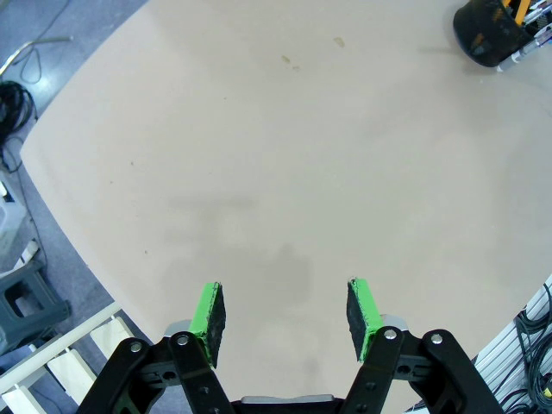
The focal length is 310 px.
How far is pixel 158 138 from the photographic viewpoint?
0.295 metres

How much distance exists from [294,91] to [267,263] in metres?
0.170

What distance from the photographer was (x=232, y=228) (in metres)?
0.304

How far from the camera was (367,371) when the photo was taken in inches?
3.22

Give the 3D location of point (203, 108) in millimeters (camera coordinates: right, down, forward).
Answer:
(-70, -101, 291)

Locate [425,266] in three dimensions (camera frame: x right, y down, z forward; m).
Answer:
(0.160, 0.059, 0.304)

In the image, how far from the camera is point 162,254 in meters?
0.309

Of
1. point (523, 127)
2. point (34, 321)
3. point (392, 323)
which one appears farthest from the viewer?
point (34, 321)

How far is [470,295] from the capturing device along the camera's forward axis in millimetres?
307

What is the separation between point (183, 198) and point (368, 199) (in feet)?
0.601

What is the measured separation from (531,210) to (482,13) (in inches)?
9.35

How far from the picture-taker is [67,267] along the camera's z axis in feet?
3.807

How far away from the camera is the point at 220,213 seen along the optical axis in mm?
303

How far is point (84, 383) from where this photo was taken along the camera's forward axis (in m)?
0.830

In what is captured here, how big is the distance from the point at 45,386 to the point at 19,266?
775 millimetres

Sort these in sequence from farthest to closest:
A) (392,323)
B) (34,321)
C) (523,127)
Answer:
(34,321), (523,127), (392,323)

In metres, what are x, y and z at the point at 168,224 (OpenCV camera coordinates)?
(-0.109, 0.013, 0.306)

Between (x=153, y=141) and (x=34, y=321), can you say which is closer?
(x=153, y=141)

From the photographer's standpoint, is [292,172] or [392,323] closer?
[392,323]

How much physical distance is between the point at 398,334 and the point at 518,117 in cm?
34.3

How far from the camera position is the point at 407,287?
30.7cm

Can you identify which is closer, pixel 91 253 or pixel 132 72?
pixel 132 72

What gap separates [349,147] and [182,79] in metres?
0.180
